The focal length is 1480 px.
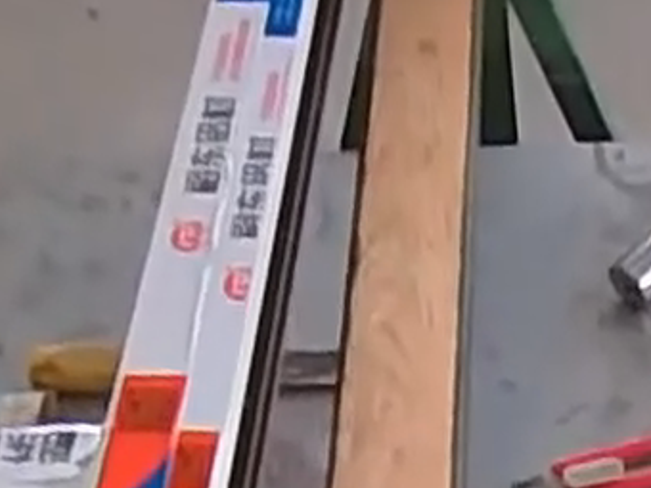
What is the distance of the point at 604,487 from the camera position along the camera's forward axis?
0.829 meters

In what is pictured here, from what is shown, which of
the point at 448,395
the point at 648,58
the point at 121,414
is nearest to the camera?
the point at 121,414

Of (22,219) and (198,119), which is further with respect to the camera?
(22,219)

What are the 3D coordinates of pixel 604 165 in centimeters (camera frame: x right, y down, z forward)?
(18.9, -5.4, 99.0)

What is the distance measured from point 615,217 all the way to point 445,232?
27.7cm

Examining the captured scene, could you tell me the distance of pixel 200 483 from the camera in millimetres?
582

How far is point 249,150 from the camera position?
688 mm

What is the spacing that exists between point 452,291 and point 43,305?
36.1 centimetres

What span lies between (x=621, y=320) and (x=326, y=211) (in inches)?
9.90

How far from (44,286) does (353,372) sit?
35.7 cm

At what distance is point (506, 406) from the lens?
880 millimetres

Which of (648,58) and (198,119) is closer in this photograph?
(198,119)

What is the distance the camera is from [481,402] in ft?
2.902

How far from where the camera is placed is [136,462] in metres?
0.589

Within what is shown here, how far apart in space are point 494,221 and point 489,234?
1.1cm

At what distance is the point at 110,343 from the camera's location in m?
0.974

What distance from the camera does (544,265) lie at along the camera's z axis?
0.932 metres

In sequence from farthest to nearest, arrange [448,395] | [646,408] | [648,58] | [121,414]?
[648,58]
[646,408]
[448,395]
[121,414]

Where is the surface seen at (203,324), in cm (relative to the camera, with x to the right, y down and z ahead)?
(-5.0, 3.4, 63.3)

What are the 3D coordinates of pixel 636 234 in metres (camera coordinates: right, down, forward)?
(0.206, -0.007, 0.966)

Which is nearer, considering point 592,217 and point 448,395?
point 448,395

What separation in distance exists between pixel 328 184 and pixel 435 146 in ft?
1.008

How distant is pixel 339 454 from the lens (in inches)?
25.52
